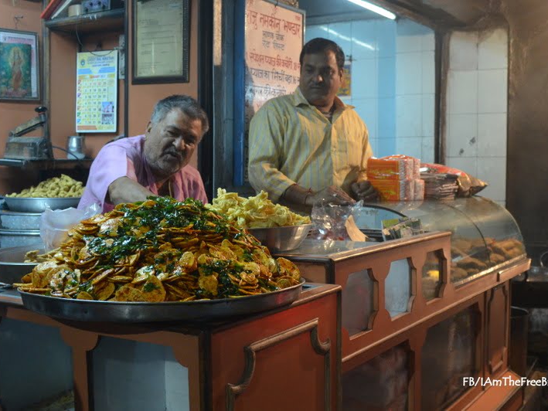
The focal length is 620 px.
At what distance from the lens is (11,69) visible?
5.12 meters

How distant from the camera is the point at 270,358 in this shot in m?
1.46

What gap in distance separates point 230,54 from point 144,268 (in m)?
2.74

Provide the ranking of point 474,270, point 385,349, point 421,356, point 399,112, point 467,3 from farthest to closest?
point 399,112 > point 467,3 > point 474,270 > point 421,356 > point 385,349

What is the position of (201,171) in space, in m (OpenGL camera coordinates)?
(-0.47, 0.22, -3.99)

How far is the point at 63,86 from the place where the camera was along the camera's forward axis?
537cm

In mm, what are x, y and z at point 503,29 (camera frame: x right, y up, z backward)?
(2039, 1562, -5526)

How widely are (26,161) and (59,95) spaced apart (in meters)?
0.83

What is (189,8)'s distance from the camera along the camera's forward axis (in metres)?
3.91

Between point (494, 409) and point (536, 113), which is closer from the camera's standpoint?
point (494, 409)

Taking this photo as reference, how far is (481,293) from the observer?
10.2 ft

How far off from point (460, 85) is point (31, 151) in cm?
379

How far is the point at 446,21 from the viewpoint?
552cm

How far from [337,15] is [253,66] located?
273cm

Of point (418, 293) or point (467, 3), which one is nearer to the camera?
point (418, 293)

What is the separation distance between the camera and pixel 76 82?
541cm

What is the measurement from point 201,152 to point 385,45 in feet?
9.57

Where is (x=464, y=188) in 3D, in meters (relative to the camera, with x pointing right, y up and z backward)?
(1.17, 0.11, -3.83)

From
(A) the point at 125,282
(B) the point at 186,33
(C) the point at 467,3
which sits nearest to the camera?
(A) the point at 125,282

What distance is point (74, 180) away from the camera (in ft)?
16.2

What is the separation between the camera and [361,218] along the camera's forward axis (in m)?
2.96

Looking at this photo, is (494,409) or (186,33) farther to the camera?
(186,33)

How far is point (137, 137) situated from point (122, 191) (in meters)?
0.45
